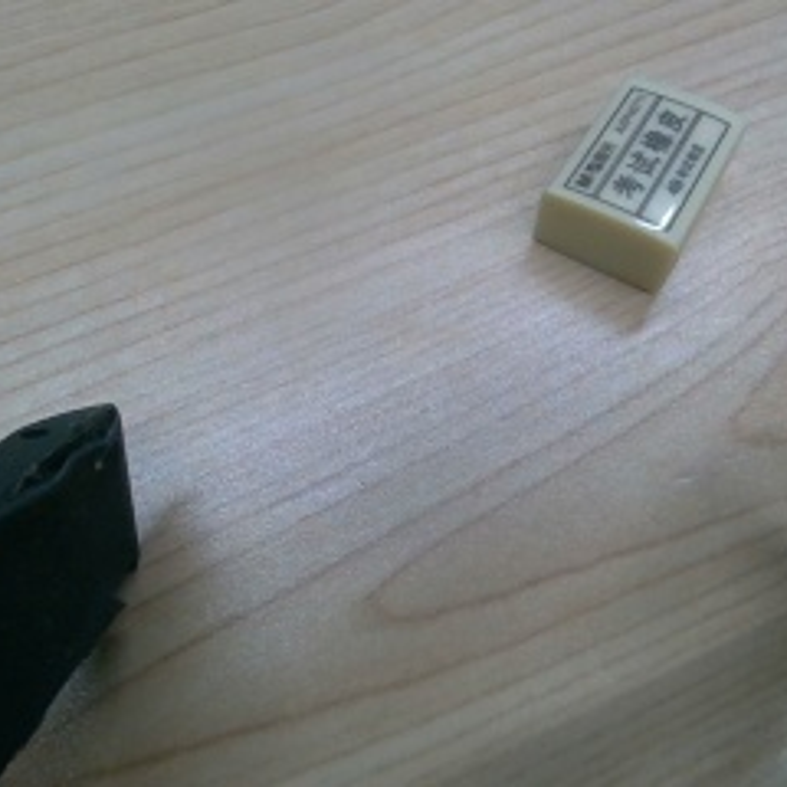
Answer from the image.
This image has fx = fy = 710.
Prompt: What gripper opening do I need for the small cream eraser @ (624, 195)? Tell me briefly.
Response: It's about 2.1 centimetres across.

